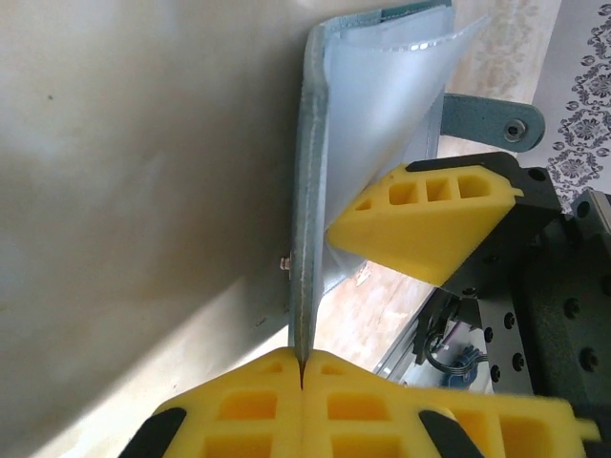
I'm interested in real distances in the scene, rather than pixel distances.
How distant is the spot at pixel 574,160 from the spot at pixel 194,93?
25.5 inches
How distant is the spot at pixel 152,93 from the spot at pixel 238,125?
1.0 inches
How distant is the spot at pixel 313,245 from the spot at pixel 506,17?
10.9 inches
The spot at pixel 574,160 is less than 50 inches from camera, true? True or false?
true
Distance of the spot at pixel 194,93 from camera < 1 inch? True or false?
false
